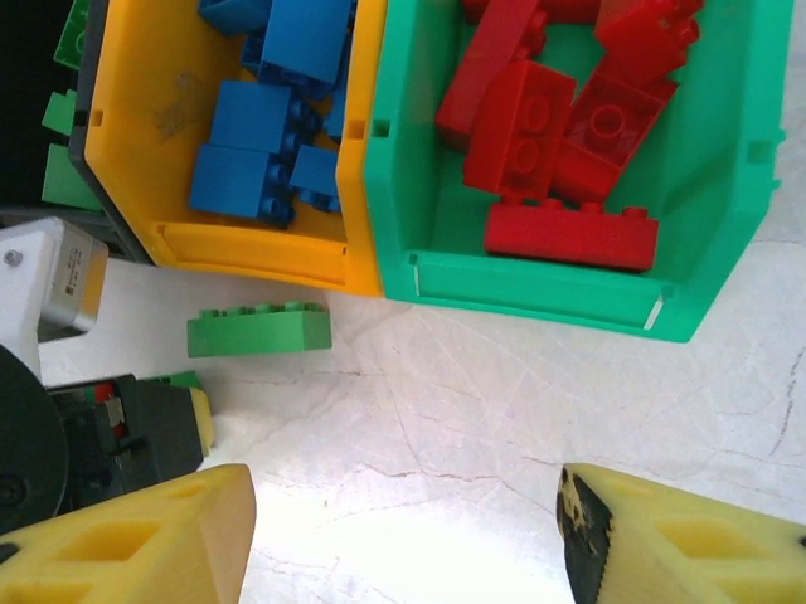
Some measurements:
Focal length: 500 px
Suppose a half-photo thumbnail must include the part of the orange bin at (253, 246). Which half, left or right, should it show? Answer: Left
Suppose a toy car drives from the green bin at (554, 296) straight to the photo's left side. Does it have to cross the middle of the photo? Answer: Yes
